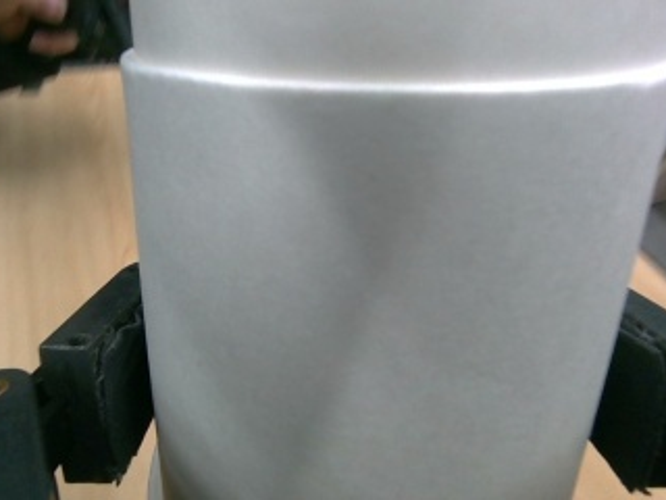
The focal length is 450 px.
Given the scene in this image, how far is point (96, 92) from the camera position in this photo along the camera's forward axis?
0.487 meters

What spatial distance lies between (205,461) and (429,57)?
0.189 ft

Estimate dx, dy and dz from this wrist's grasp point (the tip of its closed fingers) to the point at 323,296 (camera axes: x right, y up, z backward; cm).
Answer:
(-0.5, 0.4, 6.5)

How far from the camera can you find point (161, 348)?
0.062 m

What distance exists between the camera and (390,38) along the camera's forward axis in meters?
0.040

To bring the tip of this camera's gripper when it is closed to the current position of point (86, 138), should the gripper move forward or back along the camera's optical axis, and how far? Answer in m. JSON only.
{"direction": "forward", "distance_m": 0.324}

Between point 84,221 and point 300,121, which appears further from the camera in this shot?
point 84,221

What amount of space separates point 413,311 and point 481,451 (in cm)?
2.2

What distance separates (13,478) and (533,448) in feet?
0.202

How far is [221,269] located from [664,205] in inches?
72.88

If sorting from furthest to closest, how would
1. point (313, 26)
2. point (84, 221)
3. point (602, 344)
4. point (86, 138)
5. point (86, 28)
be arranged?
point (86, 138), point (84, 221), point (86, 28), point (602, 344), point (313, 26)

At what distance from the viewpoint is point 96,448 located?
0.218 feet

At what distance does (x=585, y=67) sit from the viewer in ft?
0.140

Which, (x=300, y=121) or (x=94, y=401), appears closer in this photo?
(x=300, y=121)

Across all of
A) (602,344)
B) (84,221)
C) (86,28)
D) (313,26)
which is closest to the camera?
(313,26)

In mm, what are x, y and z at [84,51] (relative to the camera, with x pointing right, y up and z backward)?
(-187, 150, -330)

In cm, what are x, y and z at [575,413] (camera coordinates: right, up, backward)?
(3.3, -2.2, -6.3)

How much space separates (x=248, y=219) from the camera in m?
0.047

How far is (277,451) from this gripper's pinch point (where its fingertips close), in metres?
0.060

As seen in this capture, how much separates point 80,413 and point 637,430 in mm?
84

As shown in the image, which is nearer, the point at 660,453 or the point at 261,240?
the point at 261,240

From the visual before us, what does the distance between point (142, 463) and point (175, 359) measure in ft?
0.826

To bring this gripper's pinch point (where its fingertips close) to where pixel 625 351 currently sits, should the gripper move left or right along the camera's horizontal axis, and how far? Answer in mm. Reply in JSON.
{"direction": "right", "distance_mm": 42}

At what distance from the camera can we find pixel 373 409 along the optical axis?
5.2 centimetres

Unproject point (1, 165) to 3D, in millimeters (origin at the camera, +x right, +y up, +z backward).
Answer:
(-298, 76, -389)

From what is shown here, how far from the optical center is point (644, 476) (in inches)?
2.79

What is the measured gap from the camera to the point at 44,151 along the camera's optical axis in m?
0.413
